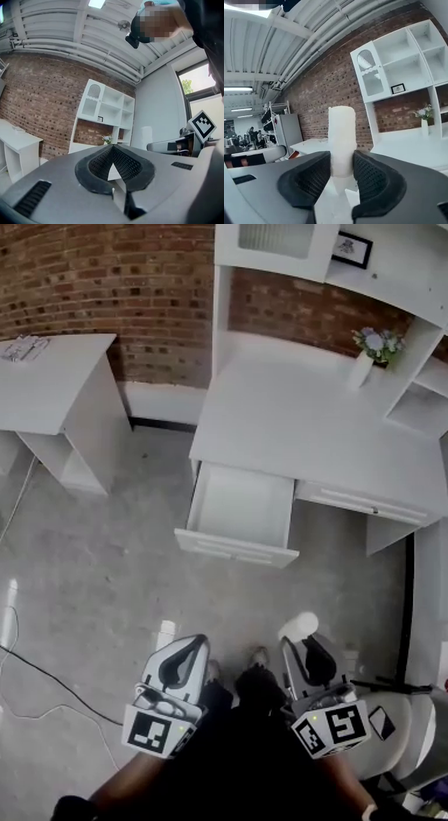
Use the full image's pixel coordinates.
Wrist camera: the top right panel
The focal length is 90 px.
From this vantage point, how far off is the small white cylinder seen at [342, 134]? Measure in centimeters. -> 9.8 cm.
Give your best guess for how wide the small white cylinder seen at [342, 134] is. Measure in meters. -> 0.032 m.
